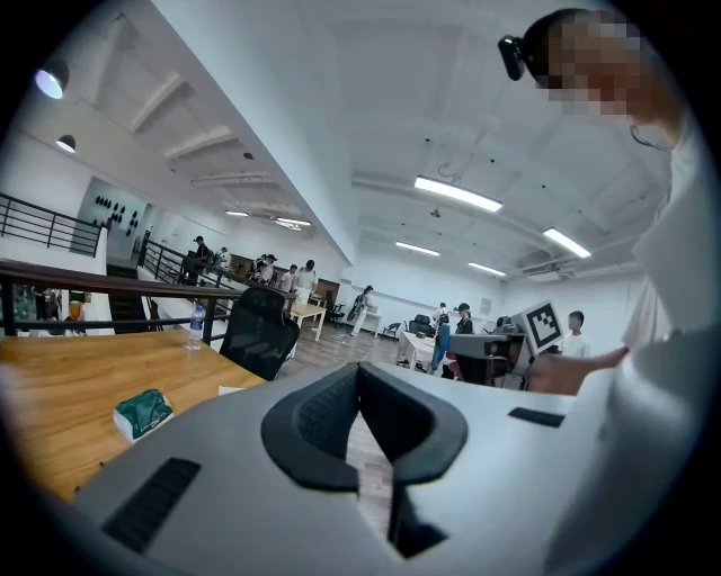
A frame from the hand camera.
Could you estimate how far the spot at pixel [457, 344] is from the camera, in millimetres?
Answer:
about 225 millimetres
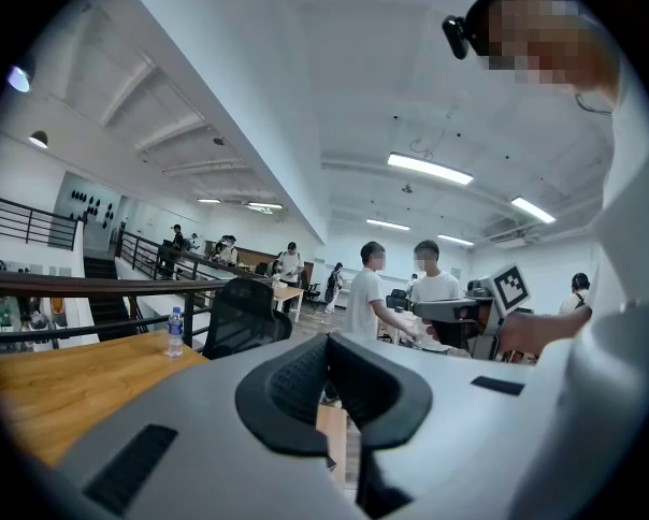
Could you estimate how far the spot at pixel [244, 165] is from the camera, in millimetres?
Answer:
about 3294 millimetres
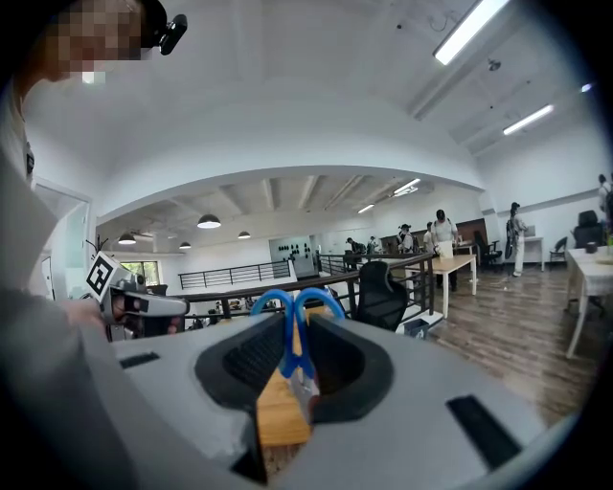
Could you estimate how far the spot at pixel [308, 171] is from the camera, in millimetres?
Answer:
about 1499 millimetres
